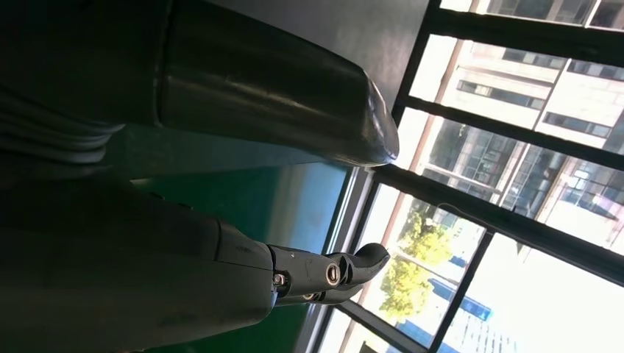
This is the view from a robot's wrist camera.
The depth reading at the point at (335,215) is 89.1 centimeters.
